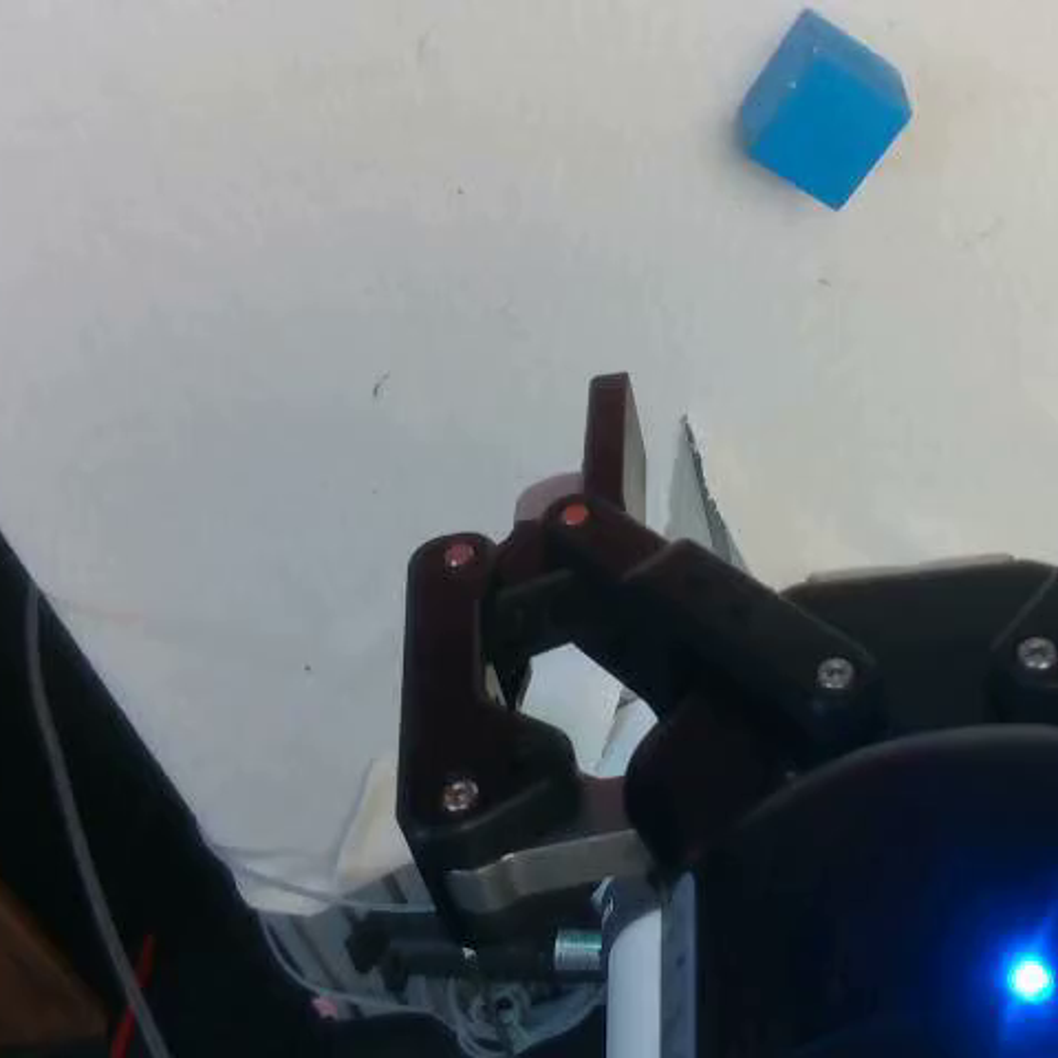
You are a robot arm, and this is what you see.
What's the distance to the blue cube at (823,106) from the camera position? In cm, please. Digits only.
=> 53.3
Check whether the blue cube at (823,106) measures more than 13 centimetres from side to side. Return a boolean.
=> false
